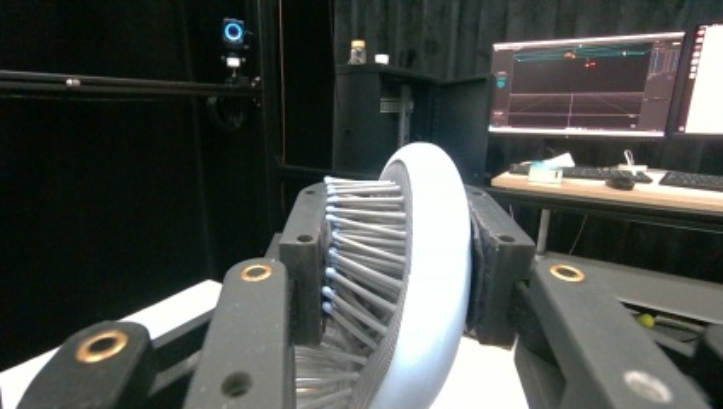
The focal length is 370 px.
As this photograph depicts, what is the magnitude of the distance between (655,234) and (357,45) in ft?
5.448

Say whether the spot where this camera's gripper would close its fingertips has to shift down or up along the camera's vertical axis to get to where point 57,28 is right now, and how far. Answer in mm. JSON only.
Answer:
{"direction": "up", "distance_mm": 467}

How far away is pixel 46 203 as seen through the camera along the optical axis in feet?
3.219

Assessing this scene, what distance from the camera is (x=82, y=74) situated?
102.0cm

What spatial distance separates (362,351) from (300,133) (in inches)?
57.62

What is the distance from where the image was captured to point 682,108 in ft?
4.058

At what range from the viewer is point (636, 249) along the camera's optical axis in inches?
64.31

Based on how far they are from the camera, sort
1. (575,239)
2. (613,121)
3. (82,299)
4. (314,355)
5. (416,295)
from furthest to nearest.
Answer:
(575,239)
(613,121)
(82,299)
(314,355)
(416,295)

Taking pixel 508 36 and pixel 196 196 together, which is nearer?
pixel 196 196

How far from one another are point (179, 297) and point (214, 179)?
0.908 metres

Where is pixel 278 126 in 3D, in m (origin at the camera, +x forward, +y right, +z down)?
(1.510, -0.333, -0.316)

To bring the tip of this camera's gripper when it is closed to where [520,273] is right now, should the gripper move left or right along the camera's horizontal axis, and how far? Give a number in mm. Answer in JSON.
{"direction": "right", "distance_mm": 25}

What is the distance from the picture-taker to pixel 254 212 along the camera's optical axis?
1592 mm

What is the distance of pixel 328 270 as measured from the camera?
0.095 meters

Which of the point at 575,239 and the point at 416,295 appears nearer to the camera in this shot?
the point at 416,295

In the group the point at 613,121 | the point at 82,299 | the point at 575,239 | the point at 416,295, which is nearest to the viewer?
the point at 416,295

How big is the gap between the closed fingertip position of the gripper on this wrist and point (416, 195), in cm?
2.5

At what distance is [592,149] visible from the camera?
4.910ft

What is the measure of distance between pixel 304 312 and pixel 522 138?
1.748 m

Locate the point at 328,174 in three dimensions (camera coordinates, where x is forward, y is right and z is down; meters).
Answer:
(1.406, -0.122, -0.113)

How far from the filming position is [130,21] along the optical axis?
1112mm

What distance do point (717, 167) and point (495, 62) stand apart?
95.9cm

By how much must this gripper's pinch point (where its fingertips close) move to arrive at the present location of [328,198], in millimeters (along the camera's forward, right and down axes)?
(4, -19, -8)

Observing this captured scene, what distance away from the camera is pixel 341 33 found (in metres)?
2.218

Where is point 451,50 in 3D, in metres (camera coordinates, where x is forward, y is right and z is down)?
(1.958, 0.479, -0.818)

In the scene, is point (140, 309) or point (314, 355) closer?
point (314, 355)

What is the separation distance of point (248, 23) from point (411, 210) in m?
1.551
